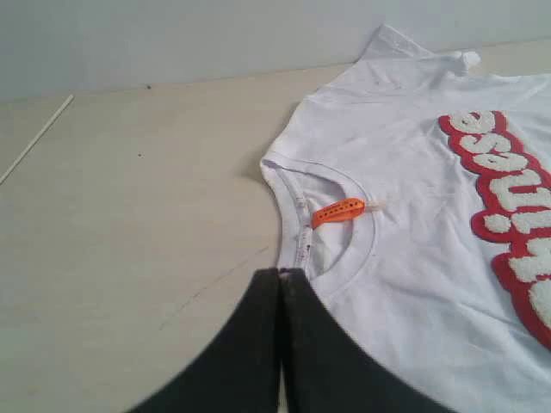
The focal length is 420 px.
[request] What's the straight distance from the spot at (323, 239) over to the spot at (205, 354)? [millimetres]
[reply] The distance is about 286 mm.
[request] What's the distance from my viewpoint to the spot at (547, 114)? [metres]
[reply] Approximately 0.466 m.
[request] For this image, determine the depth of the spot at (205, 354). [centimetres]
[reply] Roughly 7.6 cm from the viewpoint.
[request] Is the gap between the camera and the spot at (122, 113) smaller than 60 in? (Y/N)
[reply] Y
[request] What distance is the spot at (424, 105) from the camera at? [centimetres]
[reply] It's about 52.3 cm away.
